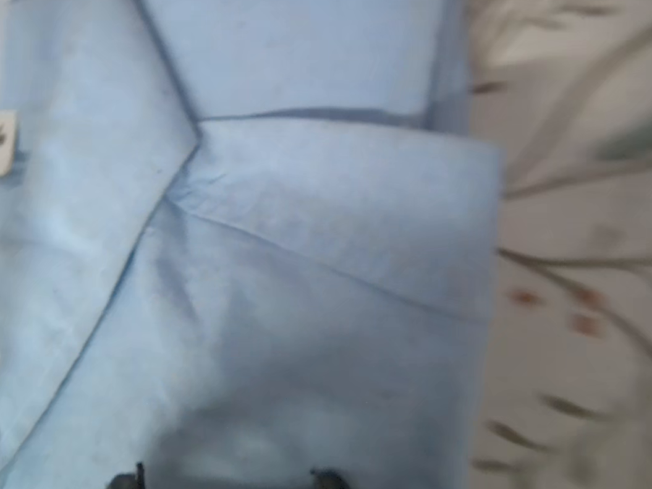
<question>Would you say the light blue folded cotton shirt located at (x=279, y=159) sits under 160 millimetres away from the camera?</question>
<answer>yes</answer>
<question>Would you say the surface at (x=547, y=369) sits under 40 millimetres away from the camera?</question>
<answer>no</answer>
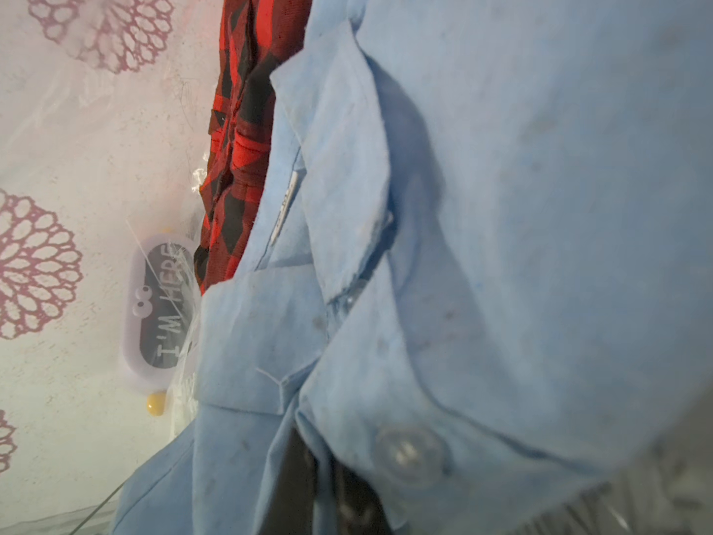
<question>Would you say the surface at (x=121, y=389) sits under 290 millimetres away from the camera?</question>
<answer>no</answer>
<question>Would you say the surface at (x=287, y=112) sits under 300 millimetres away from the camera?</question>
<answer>yes</answer>
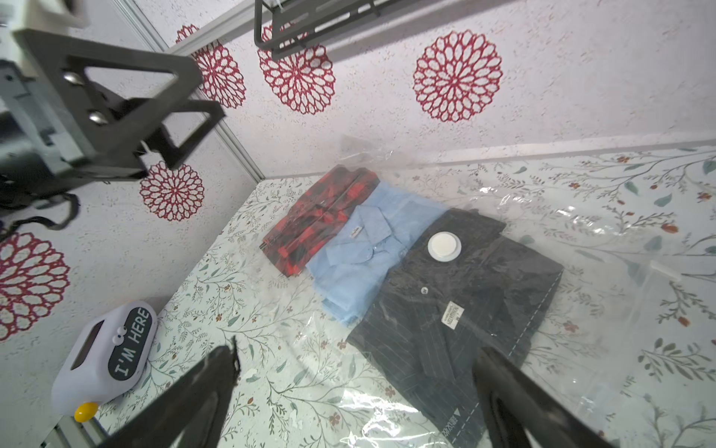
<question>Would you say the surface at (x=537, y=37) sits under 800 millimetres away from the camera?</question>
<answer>yes</answer>
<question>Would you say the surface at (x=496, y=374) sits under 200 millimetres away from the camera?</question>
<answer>yes</answer>
